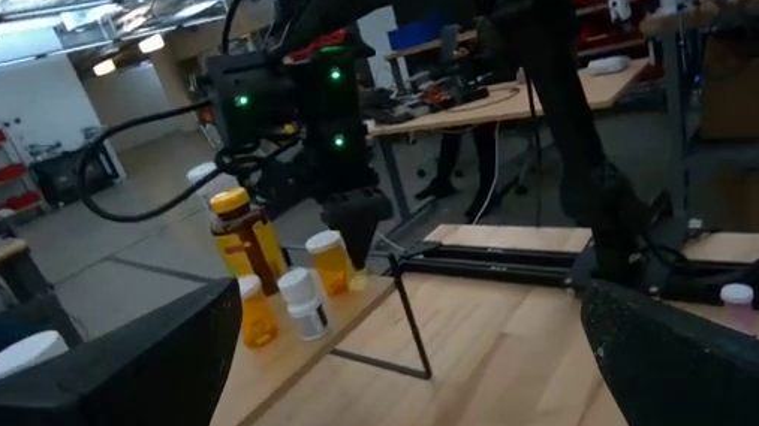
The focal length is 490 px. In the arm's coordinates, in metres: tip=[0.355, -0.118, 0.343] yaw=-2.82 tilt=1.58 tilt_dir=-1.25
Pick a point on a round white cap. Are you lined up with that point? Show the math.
Round white cap: pixel (41, 346)
Going straight down, the gripper lands: below the image
Gap right in the image ≈ -0.287 m
Gap up in the image ≈ 0.204 m
Image right, in the arm's axes = (cos(yaw), sin(yaw)) = (cos(-2.82), sin(-2.82)) = (-0.949, -0.316)
Image up, in the arm's axes = (-sin(yaw), cos(yaw)) = (0.316, -0.949)
Move = gap right · image right + gap up · image up = -0.287 · (-0.949, -0.316) + 0.204 · (0.316, -0.949) = (0.337, -0.103) m
New position = tip + move = (0.355, -0.118) + (0.337, -0.103) = (0.692, -0.221) m
Length of the move = √(0.337² + (-0.103)²) = 0.352 m
Lined up (within 0.02 m)? 0.352 ≥ 0.02, so no
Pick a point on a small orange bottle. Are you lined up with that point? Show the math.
Small orange bottle: pixel (261, 329)
Going straight down, the gripper lands: below the image
Gap right in the image ≈ -0.184 m
Gap up in the image ≈ 0.350 m
Image right, in the arm's axes = (cos(yaw), sin(yaw)) = (cos(-2.82), sin(-2.82)) = (-0.949, -0.316)
Image up, in the arm's axes = (-sin(yaw), cos(yaw)) = (0.316, -0.949)
Move = gap right · image right + gap up · image up = -0.184 · (-0.949, -0.316) + 0.350 · (0.316, -0.949) = (0.285, -0.274) m
New position = tip + move = (0.355, -0.118) + (0.285, -0.274) = (0.640, -0.392) m
Length of the move = √(0.285² + (-0.274)²) = 0.395 m
Lined up (within 0.02 m)? 0.395 ≥ 0.02, so no
